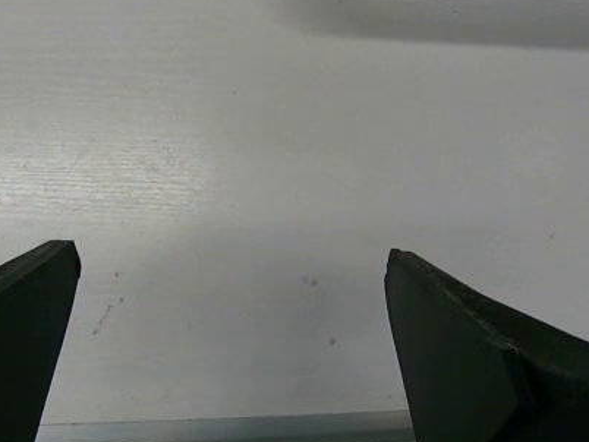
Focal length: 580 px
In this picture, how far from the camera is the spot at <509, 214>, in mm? 383 mm
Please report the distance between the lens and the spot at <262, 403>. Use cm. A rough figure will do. 36 cm
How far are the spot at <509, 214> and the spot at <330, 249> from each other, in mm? 120 mm
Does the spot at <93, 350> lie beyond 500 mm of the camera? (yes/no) No
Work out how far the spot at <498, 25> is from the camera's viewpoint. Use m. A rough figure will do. 0.38 m
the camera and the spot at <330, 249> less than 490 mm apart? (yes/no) Yes
